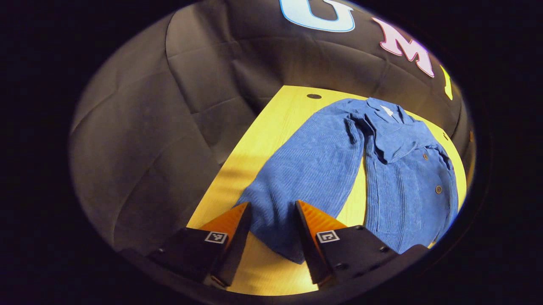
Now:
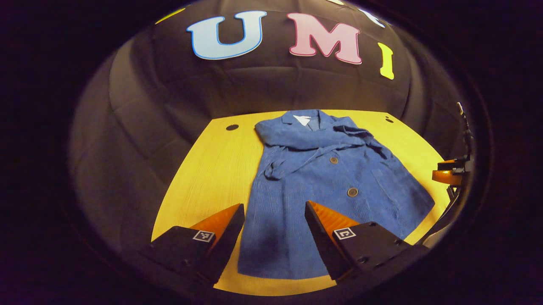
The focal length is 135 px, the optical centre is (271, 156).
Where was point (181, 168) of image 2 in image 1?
[254, 125]
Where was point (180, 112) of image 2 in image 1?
[250, 71]
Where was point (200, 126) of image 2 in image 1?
[270, 89]
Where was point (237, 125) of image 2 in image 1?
[320, 96]
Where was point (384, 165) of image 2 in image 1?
[449, 175]
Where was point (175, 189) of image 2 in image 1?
[246, 150]
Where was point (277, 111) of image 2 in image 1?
[357, 95]
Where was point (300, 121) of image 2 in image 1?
[386, 110]
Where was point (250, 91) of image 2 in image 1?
[337, 67]
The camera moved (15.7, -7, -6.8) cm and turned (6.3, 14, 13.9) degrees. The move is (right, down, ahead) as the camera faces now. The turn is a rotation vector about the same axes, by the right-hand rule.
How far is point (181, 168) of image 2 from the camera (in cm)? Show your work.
Match in image 1: (254, 125)
Lens distortion: too large to triangulate
Depth by eye ~ 35.5 cm
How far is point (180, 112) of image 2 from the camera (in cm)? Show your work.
Match in image 1: (250, 71)
Lens distortion: too large to triangulate
Depth by eye ~ 54.6 cm
